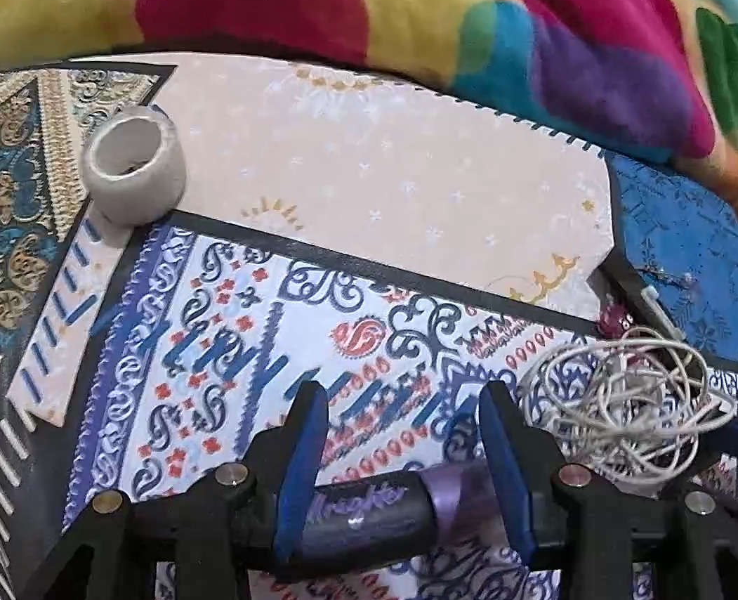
Query: Assess if the patterned bedspread near (404, 170) is at a larger distance from the camera than the empty tape roll near (134, 163). Format: JSON
Result: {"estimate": true}
Query: Hey, which is nearer the camera, the dark purple wrapper near (383, 514) or the spot at pixel (211, 436)? Format: JSON
Result: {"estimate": "dark purple wrapper near (383, 514)"}
Query: farther from camera: the spot at pixel (441, 411) or the spot at pixel (310, 38)? Format: JSON
Result: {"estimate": "spot at pixel (310, 38)"}
Query: How far off is the spot at pixel (286, 50) from whoever took this picture in cm? Format: JSON
Result: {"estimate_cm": 21.3}
